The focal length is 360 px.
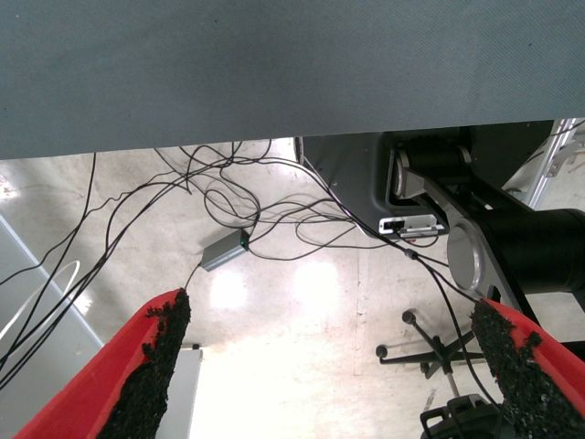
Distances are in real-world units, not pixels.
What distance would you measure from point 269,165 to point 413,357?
1.445 m

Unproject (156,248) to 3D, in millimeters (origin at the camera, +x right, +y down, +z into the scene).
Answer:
(-591, 105, 1475)

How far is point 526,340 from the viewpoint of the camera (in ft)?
0.253

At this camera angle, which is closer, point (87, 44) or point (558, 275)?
point (87, 44)

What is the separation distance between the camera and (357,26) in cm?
17.2

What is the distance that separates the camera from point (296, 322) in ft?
6.142

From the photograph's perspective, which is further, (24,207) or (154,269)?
(154,269)

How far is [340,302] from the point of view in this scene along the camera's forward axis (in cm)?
177.6

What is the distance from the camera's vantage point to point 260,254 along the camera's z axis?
152.9 centimetres

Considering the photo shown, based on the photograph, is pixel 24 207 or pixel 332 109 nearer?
pixel 332 109

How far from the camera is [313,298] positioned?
1748mm

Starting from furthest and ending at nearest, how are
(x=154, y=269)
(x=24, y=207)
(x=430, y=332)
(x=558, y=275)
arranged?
1. (x=430, y=332)
2. (x=154, y=269)
3. (x=24, y=207)
4. (x=558, y=275)

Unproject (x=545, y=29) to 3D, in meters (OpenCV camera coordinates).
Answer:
(0.124, -0.097, 0.177)

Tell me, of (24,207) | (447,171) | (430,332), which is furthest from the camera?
(430,332)

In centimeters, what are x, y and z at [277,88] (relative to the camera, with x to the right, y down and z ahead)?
(-1.1, -7.2, 18.9)

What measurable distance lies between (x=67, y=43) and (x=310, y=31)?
118 millimetres

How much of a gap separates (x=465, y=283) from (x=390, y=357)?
1811mm

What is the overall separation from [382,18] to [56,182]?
1.401 meters

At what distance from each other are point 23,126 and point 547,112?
11.81 inches

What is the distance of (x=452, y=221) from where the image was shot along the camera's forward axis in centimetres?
63.9

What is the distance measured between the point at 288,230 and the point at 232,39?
4.189 ft

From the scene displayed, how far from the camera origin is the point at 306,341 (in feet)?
6.564

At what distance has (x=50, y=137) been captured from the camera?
0.200 meters
